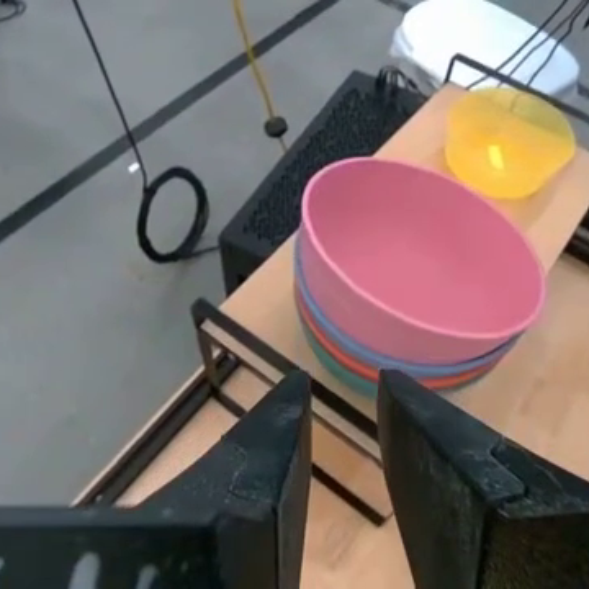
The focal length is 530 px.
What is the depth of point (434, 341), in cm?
27.7
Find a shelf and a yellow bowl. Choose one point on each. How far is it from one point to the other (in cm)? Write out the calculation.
Shelf: pixel (581, 177), depth ~ 52.6 cm
Yellow bowl: pixel (508, 139), depth ~ 51.7 cm
Difference across the image ~ 8.5 cm
Depth difference = 52.6 - 51.7 = 0.9 cm
Distance = sqrt(difference across the image**2 + depth difference**2) = sqrt(8.5**2 + 0.9**2) = 8.5 cm
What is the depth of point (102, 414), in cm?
136.1
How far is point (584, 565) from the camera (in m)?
0.043
